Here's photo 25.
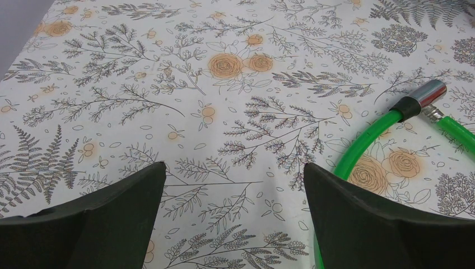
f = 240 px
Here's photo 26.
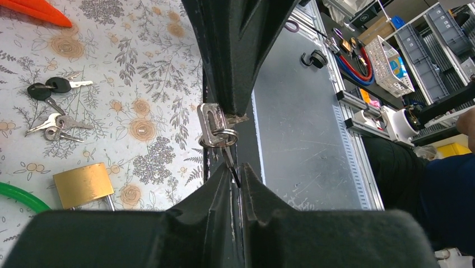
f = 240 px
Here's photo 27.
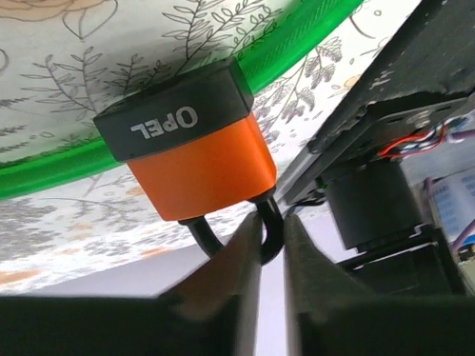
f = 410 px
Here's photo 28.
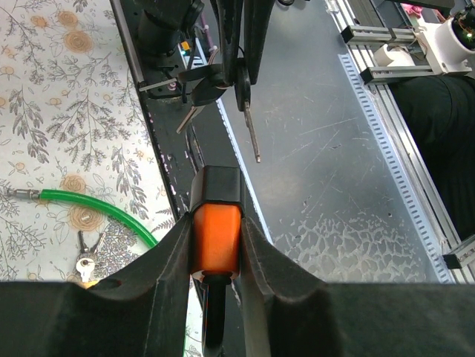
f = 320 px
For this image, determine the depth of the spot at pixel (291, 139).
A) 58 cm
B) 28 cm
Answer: A) 58 cm
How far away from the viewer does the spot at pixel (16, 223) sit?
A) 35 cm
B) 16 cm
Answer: A) 35 cm
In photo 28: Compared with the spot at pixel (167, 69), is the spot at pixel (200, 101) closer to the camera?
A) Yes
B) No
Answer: A) Yes
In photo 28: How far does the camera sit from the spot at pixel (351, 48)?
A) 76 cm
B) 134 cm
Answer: A) 76 cm
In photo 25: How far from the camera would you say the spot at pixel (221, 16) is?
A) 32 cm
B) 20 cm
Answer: A) 32 cm
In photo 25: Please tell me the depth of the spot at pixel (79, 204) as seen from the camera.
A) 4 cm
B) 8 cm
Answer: B) 8 cm
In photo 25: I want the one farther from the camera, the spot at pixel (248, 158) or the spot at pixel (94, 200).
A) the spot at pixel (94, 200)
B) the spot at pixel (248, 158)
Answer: B) the spot at pixel (248, 158)
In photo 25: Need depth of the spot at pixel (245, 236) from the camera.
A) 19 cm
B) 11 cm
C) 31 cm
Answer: A) 19 cm
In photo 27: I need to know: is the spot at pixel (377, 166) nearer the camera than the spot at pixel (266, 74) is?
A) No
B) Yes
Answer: A) No
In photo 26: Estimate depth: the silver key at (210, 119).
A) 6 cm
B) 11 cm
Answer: B) 11 cm
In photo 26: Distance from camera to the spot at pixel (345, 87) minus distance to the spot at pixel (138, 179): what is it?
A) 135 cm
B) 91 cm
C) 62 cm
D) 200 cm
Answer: C) 62 cm
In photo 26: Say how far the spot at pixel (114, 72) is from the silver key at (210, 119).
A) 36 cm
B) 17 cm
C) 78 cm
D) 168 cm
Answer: A) 36 cm
